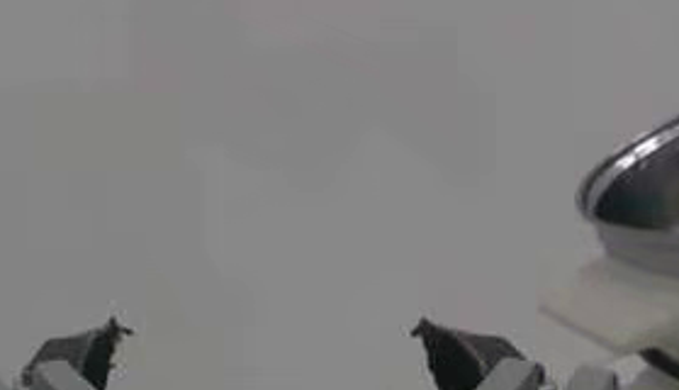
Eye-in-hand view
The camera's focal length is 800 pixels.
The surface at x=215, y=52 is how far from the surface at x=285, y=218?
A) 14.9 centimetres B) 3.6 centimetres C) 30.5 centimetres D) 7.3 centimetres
A
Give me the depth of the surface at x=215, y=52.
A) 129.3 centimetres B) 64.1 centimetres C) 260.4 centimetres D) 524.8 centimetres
B
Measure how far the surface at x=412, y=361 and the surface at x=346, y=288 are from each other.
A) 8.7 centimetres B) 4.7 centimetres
A
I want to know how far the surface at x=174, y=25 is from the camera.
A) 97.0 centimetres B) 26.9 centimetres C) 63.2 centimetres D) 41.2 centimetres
C
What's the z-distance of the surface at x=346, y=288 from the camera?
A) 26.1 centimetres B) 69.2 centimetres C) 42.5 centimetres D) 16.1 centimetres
B
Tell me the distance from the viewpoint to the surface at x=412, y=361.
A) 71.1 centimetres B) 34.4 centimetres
A
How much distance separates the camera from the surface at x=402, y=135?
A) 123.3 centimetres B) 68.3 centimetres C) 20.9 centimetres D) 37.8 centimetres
B
